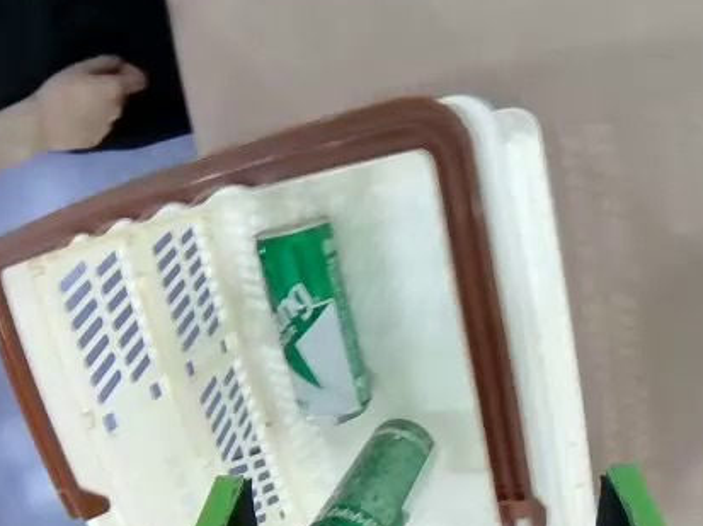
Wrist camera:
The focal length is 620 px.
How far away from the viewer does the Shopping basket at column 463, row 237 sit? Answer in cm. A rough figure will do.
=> 18 cm
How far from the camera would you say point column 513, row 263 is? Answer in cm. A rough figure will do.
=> 19 cm
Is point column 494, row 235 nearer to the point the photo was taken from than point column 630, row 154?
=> Yes
